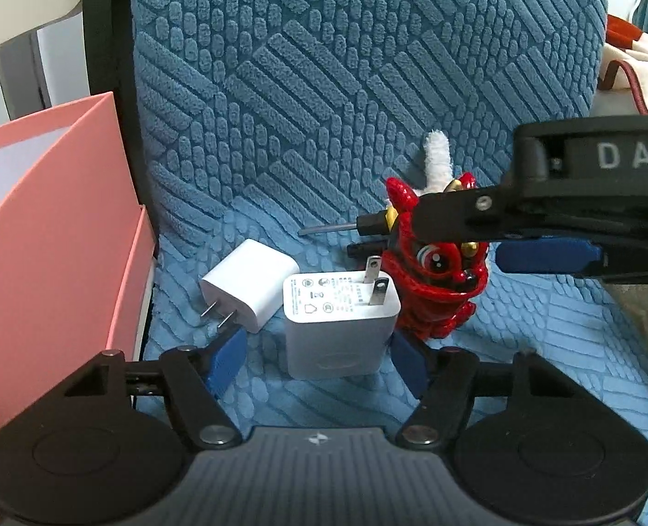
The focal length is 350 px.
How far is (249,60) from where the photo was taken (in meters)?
0.184

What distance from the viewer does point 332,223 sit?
0.848ft

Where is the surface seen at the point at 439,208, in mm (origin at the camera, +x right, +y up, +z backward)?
(51, 24, -144)

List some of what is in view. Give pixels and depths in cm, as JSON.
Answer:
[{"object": "smaller charger", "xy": [249, 285], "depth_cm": 19.2}, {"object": "larger charger", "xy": [341, 327], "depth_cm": 14.8}, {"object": "blue chair seat", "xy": [528, 331], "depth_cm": 20.8}, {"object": "pink box", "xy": [44, 239], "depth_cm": 9.9}]

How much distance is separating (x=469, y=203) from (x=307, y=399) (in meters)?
0.127

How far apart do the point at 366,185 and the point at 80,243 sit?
0.195 meters

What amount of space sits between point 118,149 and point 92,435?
183 millimetres

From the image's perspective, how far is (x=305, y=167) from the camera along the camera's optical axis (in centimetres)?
23.8

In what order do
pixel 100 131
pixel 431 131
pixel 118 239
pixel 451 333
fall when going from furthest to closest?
pixel 431 131, pixel 451 333, pixel 118 239, pixel 100 131

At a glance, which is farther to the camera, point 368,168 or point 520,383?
point 368,168

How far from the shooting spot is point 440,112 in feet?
0.748

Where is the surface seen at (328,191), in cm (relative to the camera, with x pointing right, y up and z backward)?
(0.3, 5.3, -25.0)

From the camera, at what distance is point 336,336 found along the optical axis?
153mm

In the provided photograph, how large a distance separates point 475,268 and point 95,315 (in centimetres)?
18.7

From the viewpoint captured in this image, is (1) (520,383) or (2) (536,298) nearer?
(1) (520,383)

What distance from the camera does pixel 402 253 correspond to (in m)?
0.166

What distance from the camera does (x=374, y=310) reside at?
0.150 m

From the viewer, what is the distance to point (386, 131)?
233 mm
